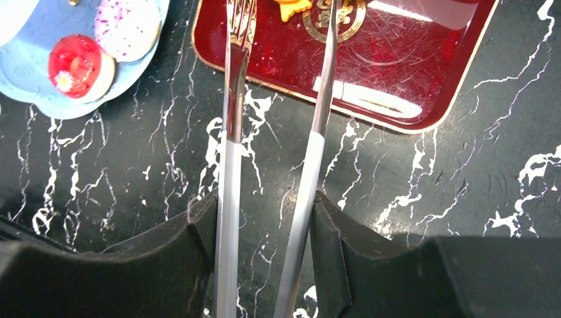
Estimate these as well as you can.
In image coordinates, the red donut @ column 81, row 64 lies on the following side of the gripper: left.
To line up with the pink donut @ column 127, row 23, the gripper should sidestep left.
